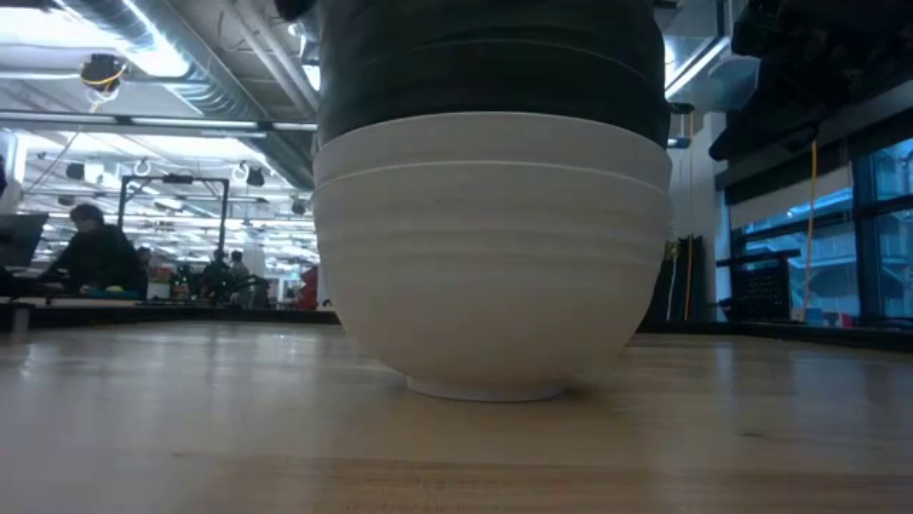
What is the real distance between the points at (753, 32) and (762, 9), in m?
0.02
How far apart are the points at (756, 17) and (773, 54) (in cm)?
4.5
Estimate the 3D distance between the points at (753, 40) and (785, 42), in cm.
2.6
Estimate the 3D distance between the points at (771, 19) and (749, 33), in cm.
2.4
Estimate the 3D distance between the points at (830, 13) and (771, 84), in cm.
7.5
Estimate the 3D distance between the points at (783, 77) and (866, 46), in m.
0.07
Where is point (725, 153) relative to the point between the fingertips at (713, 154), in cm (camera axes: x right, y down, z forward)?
0.4, 0.1, -1.1
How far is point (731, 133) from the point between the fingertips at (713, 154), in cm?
2.1
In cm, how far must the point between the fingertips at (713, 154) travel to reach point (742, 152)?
2.2
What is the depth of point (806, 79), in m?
0.34
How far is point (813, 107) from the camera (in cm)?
34.7
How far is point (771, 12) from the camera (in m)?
0.37
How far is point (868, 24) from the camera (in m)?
0.29
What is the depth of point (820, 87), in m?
0.34
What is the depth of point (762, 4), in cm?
37.1
